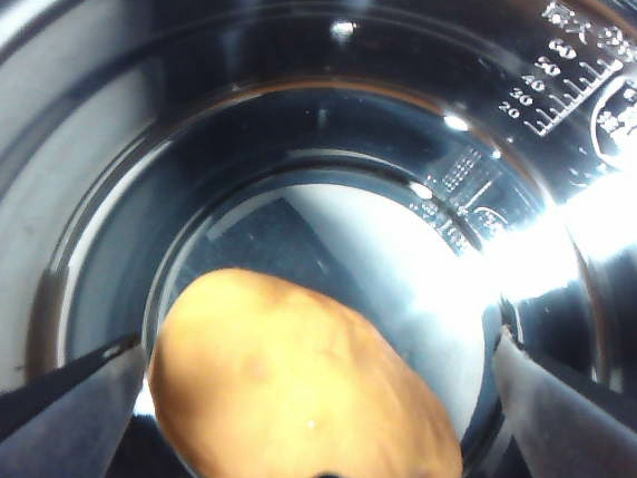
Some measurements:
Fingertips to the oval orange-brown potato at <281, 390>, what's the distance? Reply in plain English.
The gap from the gripper tips to the oval orange-brown potato at <281, 390> is around 2.3 cm.
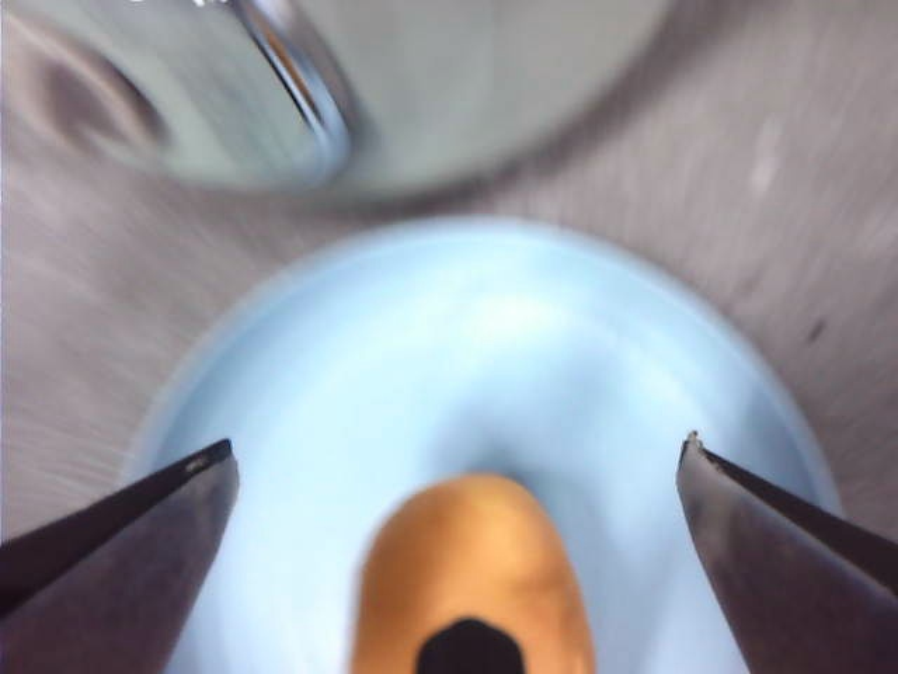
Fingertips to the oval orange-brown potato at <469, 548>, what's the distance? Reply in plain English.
The gap from the gripper tips to the oval orange-brown potato at <469, 548> is around 2.3 cm.
